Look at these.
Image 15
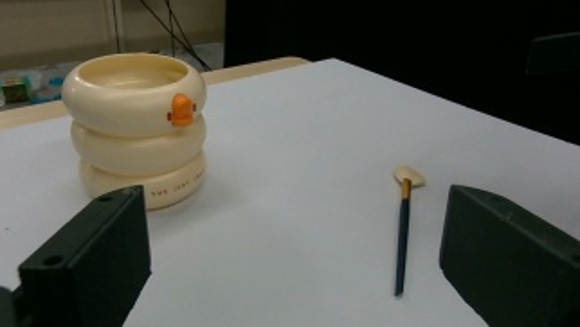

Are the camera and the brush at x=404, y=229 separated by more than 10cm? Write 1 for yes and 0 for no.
1
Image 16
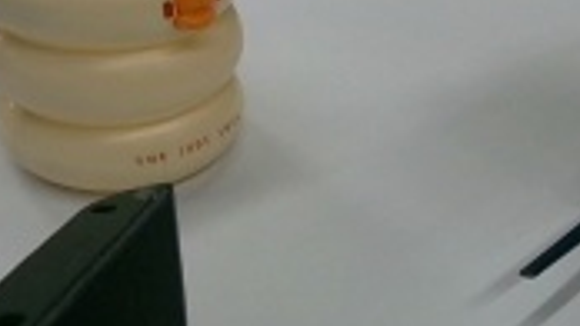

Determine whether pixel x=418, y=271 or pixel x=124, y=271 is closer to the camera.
Pixel x=124, y=271.
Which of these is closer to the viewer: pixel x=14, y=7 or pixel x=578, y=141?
Pixel x=14, y=7.
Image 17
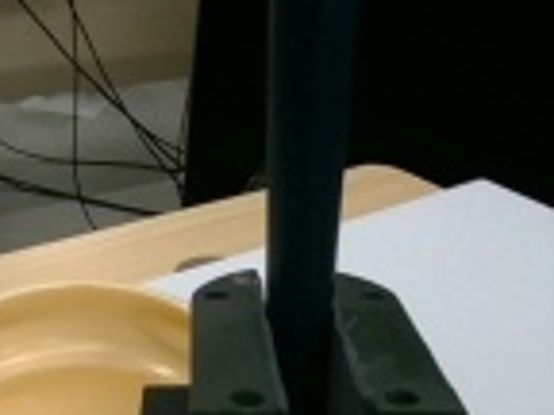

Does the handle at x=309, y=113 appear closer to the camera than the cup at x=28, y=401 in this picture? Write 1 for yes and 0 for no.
1
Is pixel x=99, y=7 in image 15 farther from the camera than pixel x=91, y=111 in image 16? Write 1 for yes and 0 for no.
1
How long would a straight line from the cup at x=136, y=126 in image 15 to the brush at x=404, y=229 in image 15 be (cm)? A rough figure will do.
Around 21cm.
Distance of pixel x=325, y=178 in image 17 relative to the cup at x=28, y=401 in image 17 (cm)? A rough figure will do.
Around 19cm.
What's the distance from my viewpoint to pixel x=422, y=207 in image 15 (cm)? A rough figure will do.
Around 35cm.
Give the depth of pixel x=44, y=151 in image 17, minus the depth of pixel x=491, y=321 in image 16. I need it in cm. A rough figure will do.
186cm.
